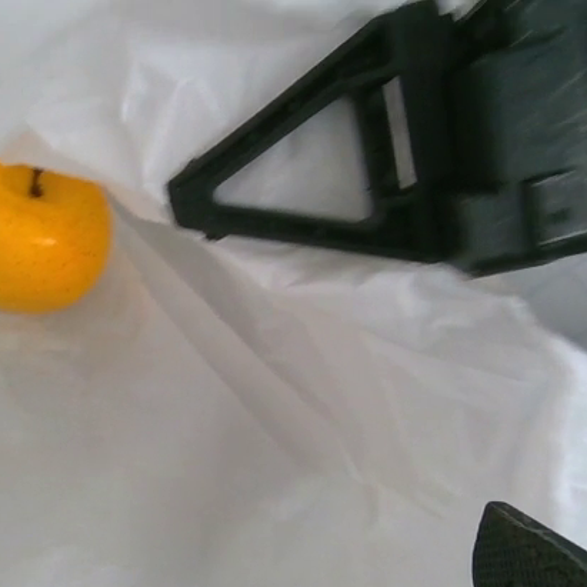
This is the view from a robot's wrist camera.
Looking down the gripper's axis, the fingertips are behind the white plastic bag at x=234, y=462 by sixteen centimetres.
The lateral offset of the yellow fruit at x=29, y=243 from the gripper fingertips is nine centimetres to the left.
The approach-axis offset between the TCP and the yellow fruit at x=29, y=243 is seventeen centimetres.
